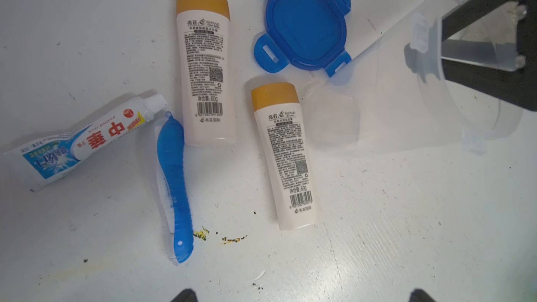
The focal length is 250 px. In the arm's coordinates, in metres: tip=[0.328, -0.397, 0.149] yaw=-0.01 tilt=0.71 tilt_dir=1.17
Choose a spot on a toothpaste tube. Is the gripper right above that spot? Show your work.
Toothpaste tube: pixel (41, 161)
Where the gripper would land: (246, 245)
Offset right in the image ≈ -0.142 m
Offset up in the image ≈ 0.060 m
Image right, in the arm's axes = (cos(yaw), sin(yaw)) = (cos(-0.01), sin(-0.01)) = (1.000, -0.010)
Image up, in the arm's axes = (-sin(yaw), cos(yaw)) = (0.010, 1.000)
Move = offset right × image right + offset up × image up = -0.142 × (1.000, -0.010) + 0.060 × (0.010, 1.000) = (-0.141, 0.061) m
Goal = tip + move = (0.328, -0.397) + (-0.141, 0.061) = (0.187, -0.336) m
Length of the move = √((-0.141)² + 0.061²) = 0.154 m
Lined up (within 0.02 m)? 0.154 ≥ 0.02, so no
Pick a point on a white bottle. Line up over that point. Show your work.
White bottle: pixel (201, 6)
Where the gripper would land: (246, 245)
Offset right in the image ≈ -0.045 m
Offset up in the image ≈ 0.179 m
Image right, in the arm's axes = (cos(yaw), sin(yaw)) = (cos(-0.01), sin(-0.01)) = (1.000, -0.010)
Image up, in the arm's axes = (-sin(yaw), cos(yaw)) = (0.010, 1.000)
Move = offset right × image right + offset up × image up = -0.045 × (1.000, -0.010) + 0.179 × (0.010, 1.000) = (-0.043, 0.179) m
Goal = tip + move = (0.328, -0.397) + (-0.043, 0.179) = (0.285, -0.218) m
Length of the move = √((-0.043)² + 0.179²) = 0.184 m
Lined up to begin with (within 0.02 m)? 0.184 ≥ 0.02, so no
